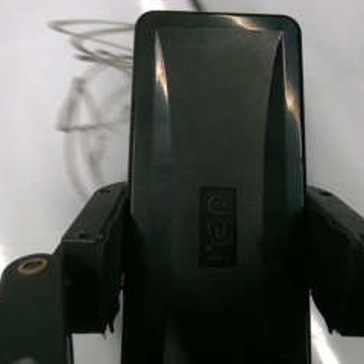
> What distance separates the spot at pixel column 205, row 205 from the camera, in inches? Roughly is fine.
3
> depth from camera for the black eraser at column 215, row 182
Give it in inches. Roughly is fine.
3
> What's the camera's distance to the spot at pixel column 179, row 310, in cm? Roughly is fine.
7
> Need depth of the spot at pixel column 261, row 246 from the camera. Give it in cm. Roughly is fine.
8
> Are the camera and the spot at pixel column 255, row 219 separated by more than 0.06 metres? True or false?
True
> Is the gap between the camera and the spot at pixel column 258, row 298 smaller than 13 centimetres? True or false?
True
